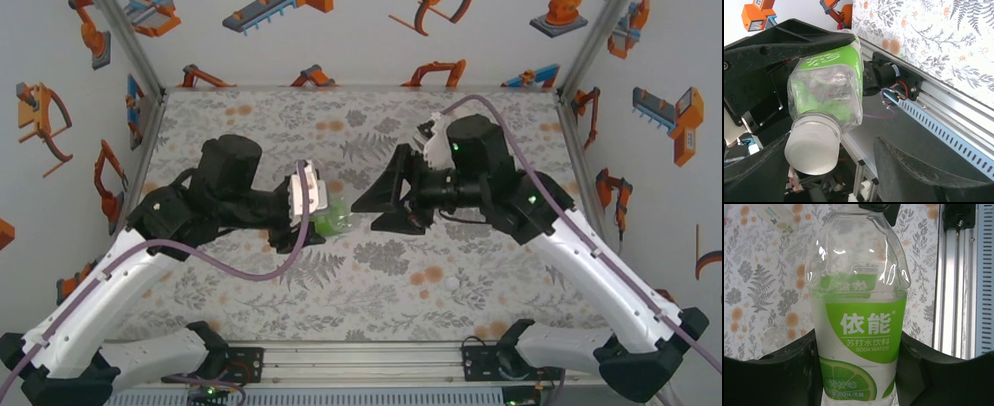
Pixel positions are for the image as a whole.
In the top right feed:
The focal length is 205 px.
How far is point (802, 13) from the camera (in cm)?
68.2
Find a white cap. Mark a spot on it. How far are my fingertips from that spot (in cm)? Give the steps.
Where the fingertips would meet: pixel (832, 139), depth ~ 14.9 cm
White cap: pixel (812, 151), depth ~ 11.5 cm
Ahead = object depth - fingertip depth = 11.5 - 14.9 = -3.4 cm
Right of the fingertips ~ -1.1 cm
Down from the fingertips ~ 0.3 cm
Distance = sqrt(ahead**2 + right**2 + down**2) = sqrt((-3.4)**2 + (-1.1)**2 + 0.3**2) = 3.6 cm
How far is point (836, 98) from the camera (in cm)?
14.4
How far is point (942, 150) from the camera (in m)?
0.49
